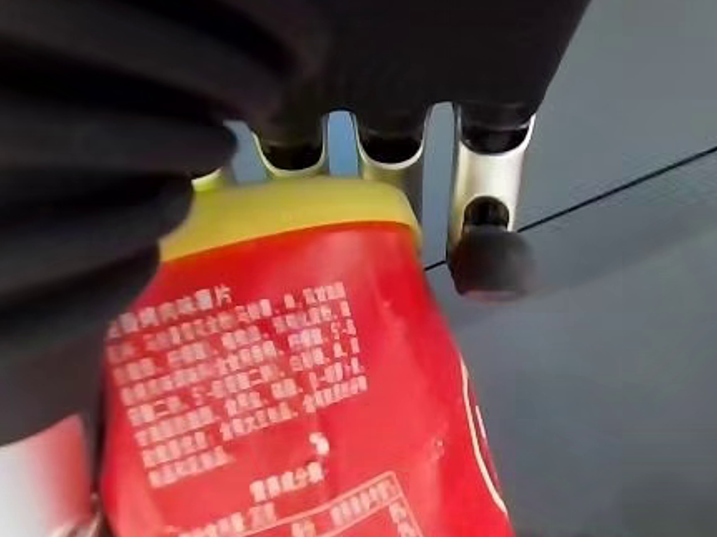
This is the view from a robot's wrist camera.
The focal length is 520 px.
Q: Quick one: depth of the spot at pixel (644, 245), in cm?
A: 27.2 centimeters
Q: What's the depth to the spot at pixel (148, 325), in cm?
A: 8.5 centimeters
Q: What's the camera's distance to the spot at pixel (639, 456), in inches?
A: 10.5 inches
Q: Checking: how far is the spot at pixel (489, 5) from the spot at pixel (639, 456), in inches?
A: 10.7 inches
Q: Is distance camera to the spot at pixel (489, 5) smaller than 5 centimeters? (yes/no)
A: no
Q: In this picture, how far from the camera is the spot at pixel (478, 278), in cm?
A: 11.7 centimeters
